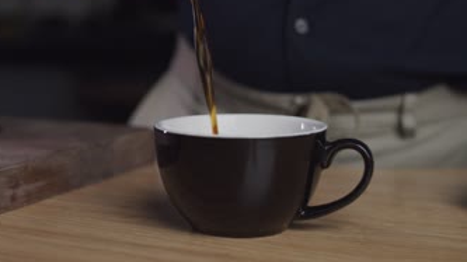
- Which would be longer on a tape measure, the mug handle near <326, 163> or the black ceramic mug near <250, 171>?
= black ceramic mug
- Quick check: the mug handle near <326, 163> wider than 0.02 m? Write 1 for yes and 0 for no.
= 1
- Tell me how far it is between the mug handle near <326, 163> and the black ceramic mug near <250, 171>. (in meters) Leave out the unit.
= 0.056
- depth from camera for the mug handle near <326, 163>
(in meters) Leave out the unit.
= 0.834
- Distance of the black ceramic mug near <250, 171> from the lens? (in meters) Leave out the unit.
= 0.809
